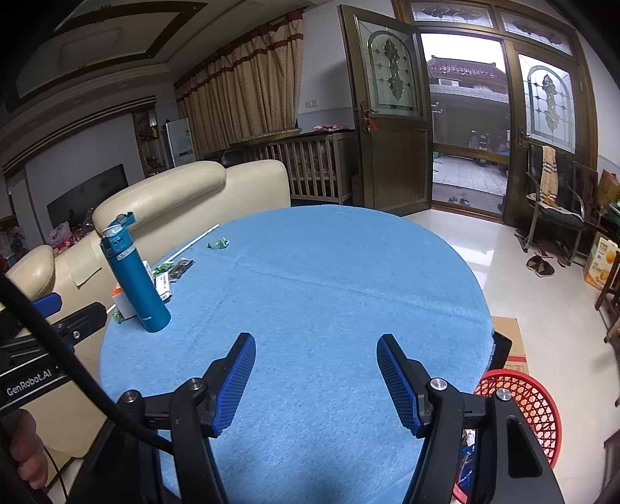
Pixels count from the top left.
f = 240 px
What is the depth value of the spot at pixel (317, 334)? 0.353m
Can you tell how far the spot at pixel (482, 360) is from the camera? 0.258m
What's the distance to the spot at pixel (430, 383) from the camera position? 0.073m
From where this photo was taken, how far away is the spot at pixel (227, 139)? 3.136m
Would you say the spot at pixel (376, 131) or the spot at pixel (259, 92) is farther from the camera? the spot at pixel (259, 92)
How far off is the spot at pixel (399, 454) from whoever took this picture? 0.186m
